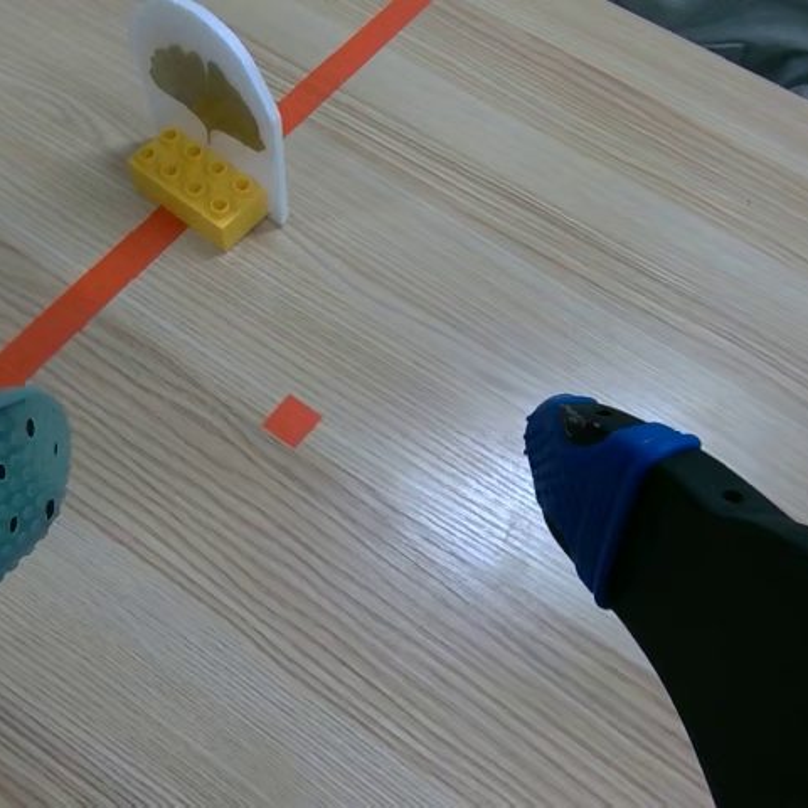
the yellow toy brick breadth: 3.5 cm
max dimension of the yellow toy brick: 6.8 cm
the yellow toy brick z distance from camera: 32.2 cm
